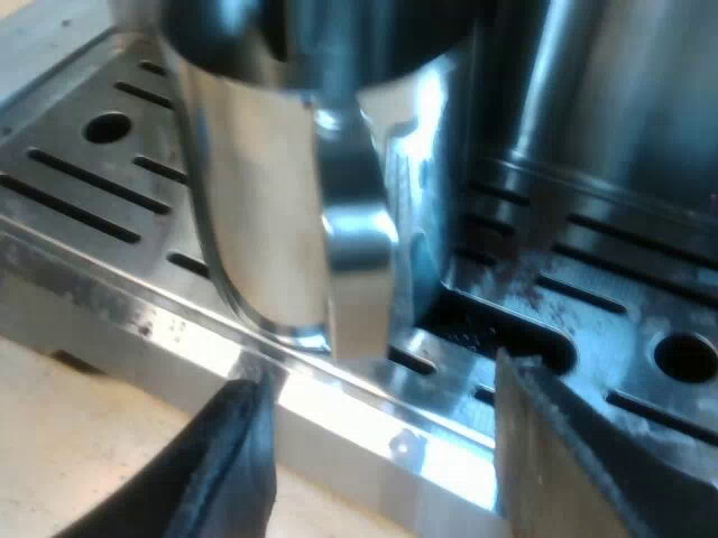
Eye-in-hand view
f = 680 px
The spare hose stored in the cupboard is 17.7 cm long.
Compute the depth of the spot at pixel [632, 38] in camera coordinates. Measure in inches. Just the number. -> 8.2
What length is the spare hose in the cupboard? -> The spare hose is 17.7 cm long.
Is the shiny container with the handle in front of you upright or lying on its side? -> Upright
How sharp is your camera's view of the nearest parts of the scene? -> The nearest parts, such as the gripper fingers and the handle, look blurry.
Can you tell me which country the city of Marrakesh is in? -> Morocco
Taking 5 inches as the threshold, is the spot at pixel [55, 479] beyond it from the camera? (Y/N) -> Y
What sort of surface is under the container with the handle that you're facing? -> It is on a metal grate with slots and round holes, like a drip tray.
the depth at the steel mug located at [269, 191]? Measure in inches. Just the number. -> 6.2
